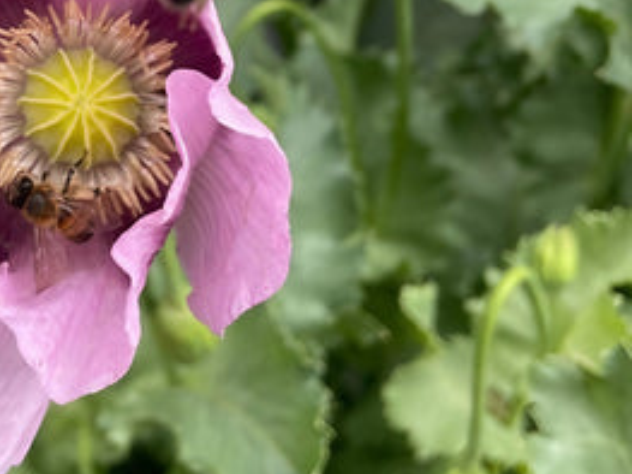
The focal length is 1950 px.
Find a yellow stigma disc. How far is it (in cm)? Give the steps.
Pixel: (80, 109)
Opposite edges: (39, 66), (121, 152)
Size in the image = √((121 − 39)² + (152 − 66)²) = 119 px
Actual size ≈ 1.8 cm
Depth = focal length × actual size ÷ size in the image = 1950 × 1.8 ÷ 119 = 29.5 cm
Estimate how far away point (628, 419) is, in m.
0.296
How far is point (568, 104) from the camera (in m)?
0.387
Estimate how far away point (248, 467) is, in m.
0.315
